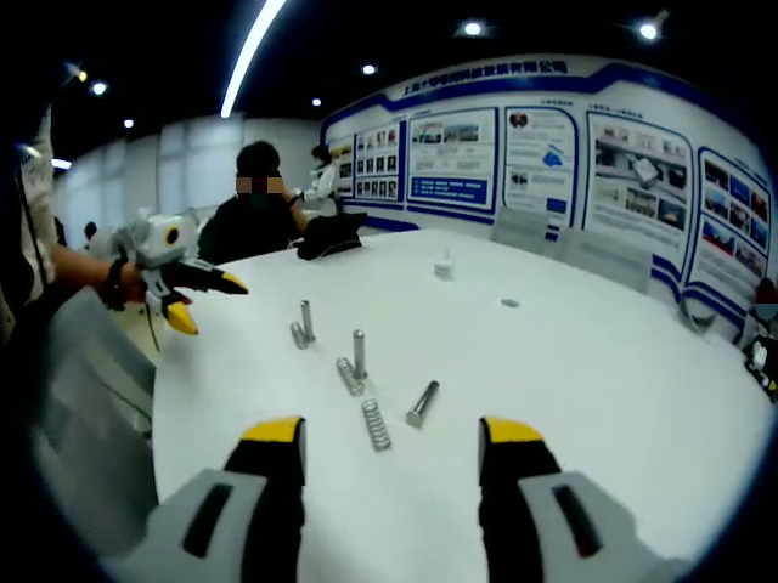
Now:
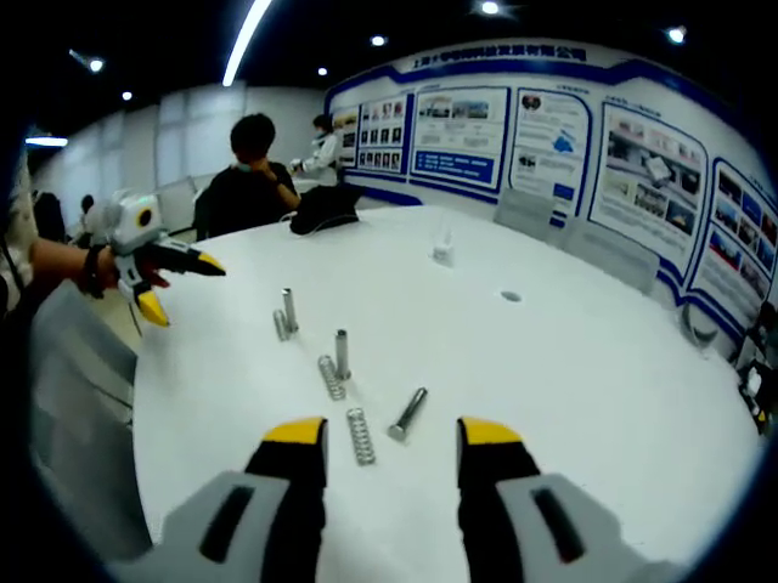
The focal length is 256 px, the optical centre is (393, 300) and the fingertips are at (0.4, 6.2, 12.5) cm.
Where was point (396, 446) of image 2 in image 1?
[413, 432]
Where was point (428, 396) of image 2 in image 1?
[439, 388]
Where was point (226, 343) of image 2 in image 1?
[245, 353]
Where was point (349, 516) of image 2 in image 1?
[365, 502]
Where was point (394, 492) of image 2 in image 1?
[411, 474]
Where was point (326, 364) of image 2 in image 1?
[344, 366]
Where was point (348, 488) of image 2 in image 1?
[364, 473]
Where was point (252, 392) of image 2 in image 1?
[274, 393]
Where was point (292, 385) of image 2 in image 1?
[312, 385]
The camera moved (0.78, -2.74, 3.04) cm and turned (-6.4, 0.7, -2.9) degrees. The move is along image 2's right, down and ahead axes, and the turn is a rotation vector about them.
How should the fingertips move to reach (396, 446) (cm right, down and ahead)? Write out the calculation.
Match in image 1: (413, 432)
Lens distortion: too large to triangulate
Estimated depth ≈ 19.1 cm
Right of the camera ≈ 0.3 cm
Down from the camera ≈ 12.3 cm
Offset = (right, down, depth) - fingertips = (0.3, 12.3, 19.1) - (0.4, 6.2, 12.5) = (-0.1, 6.1, 6.6) cm
Between the fingers? no
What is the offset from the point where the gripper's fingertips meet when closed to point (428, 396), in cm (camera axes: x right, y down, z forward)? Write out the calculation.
Match in image 1: (439, 388)
Lens distortion: small
Without the rotation = (439, 388) rotated by (6.4, -0.7, 2.9) degrees = (431, 359)
Parallax in y = 359 - 396 = -37 px
Pixels from centre = 359 - 300 = 59 px
Depth = (focal length × move down - pixels from centre × move ahead) / parallax = (256 × (-2.74) - 59 × 3.04) / (-37) = (-701.44 - 179.36) / (-37) = -880.8 / (-37) = 23.8 cm
Right of the camera ≈ 3.4 cm
Down from the camera ≈ 9.5 cm
Offset = (right, down, depth) - fingertips = (3.4, 9.5, 23.8) - (0.4, 6.2, 12.5) = (3.0, 3.3, 11.3) cm
Between the fingers? no
